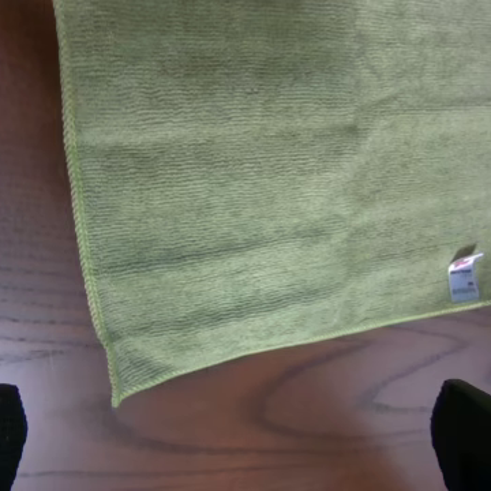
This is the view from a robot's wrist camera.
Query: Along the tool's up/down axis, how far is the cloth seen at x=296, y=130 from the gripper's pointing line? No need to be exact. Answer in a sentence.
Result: Jog 1 inch up.
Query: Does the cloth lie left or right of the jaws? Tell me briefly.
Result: Right!
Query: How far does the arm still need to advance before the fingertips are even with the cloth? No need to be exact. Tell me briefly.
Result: About 7 inches, forward only.
